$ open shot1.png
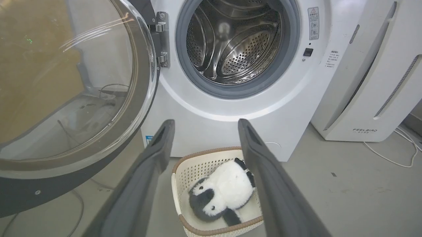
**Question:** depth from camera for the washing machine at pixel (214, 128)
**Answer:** approximately 0.581 meters

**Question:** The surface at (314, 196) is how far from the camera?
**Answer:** approximately 0.598 meters

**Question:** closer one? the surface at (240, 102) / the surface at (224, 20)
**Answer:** the surface at (240, 102)

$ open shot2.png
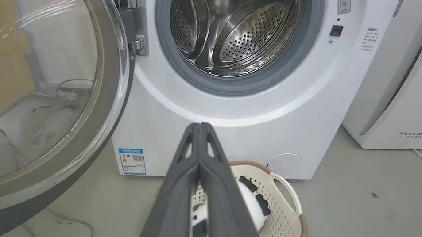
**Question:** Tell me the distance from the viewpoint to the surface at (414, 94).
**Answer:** approximately 0.713 meters

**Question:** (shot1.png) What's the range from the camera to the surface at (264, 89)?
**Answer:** approximately 0.520 meters

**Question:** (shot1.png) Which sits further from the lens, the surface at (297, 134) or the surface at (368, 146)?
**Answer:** the surface at (368, 146)

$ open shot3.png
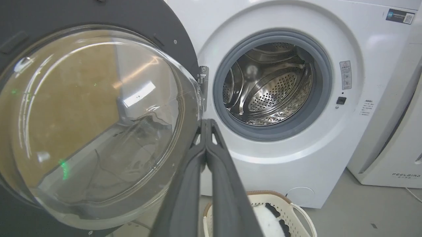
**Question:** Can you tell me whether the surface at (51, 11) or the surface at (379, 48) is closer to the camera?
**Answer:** the surface at (51, 11)

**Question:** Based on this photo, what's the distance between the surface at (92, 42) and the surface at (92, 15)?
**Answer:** approximately 0.038 meters

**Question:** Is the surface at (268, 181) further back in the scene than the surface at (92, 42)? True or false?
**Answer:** true

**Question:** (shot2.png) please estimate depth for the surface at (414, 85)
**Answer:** approximately 0.693 meters

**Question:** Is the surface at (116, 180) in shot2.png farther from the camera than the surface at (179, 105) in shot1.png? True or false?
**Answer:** true

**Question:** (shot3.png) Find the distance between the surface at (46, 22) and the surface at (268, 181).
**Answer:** approximately 0.674 meters

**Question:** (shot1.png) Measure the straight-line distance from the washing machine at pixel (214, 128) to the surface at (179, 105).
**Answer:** approximately 0.153 meters

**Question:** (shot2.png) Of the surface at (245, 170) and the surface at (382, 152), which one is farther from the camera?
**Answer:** the surface at (382, 152)

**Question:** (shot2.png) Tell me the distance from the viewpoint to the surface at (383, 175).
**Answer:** approximately 0.785 meters

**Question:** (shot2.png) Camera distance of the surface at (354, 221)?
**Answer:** approximately 0.624 meters

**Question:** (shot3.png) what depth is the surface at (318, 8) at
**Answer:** approximately 0.363 meters

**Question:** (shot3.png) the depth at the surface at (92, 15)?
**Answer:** approximately 0.198 meters

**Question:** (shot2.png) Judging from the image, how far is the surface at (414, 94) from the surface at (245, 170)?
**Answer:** approximately 0.644 meters

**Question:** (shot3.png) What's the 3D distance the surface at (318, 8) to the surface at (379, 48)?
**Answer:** approximately 0.186 meters

